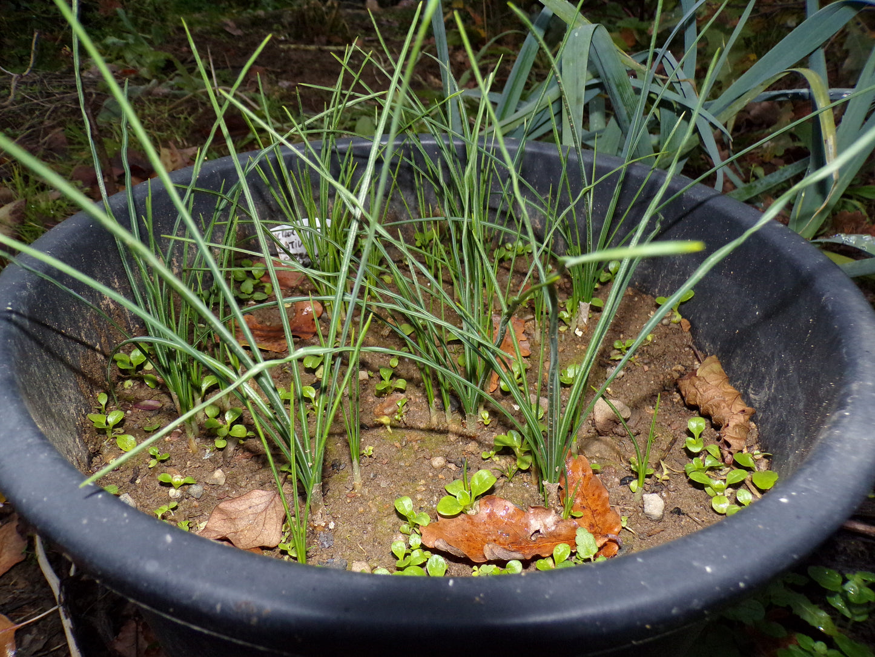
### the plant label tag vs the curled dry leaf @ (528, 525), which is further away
the plant label tag

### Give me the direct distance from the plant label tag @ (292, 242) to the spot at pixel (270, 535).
20.3 centimetres

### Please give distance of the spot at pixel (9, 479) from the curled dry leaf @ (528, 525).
21.1 centimetres

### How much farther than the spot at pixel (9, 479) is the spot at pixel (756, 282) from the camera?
11.4 centimetres

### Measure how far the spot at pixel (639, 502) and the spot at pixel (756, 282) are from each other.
12.0 centimetres

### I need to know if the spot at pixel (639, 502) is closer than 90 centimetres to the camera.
yep

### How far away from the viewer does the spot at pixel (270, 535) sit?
36.5 centimetres

